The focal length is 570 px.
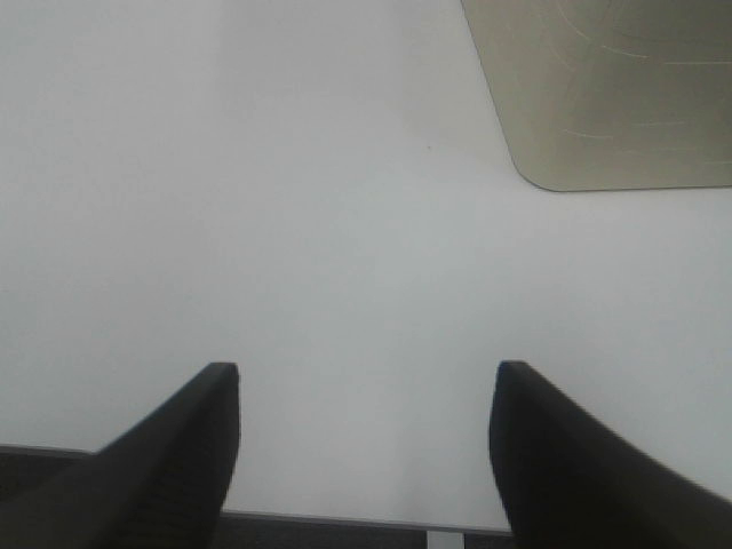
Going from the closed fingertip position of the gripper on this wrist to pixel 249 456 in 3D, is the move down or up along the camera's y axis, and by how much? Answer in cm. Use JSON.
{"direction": "down", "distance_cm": 7.8}

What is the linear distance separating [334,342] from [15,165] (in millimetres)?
260

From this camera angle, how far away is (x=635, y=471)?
0.078 meters

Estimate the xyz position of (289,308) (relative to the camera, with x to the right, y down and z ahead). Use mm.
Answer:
(-48, 34, 362)

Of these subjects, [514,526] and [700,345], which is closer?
[514,526]

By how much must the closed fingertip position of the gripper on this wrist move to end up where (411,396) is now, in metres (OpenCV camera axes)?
(0.026, 0.052, 0.216)

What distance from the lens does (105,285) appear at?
0.359m

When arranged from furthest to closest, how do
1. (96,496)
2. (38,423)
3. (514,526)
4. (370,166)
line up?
(370,166) > (38,423) > (514,526) > (96,496)

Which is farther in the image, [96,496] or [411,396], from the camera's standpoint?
[411,396]

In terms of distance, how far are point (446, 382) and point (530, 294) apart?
8.8 cm

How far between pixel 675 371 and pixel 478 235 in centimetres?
14.9

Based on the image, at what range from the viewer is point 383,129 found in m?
0.454

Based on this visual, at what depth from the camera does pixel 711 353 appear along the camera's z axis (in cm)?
36.7

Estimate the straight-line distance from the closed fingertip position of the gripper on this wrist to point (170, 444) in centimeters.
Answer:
4.7

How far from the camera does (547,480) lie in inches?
3.65

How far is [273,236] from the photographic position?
39.1 centimetres

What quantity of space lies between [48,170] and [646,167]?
1.387 ft

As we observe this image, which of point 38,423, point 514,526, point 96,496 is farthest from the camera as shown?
point 38,423

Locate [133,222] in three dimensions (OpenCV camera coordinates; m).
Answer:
(-0.156, -0.022, 0.386)

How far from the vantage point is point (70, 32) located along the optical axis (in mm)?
484

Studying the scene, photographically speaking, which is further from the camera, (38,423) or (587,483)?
(38,423)

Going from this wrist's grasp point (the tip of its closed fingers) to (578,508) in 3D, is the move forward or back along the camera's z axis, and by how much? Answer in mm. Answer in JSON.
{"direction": "back", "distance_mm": 39}

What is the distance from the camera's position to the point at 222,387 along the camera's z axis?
10.4 cm

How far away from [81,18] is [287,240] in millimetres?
289

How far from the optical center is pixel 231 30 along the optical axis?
50.3cm

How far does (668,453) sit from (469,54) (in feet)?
1.161

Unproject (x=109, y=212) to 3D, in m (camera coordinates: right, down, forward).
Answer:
(-0.174, -0.029, 0.389)
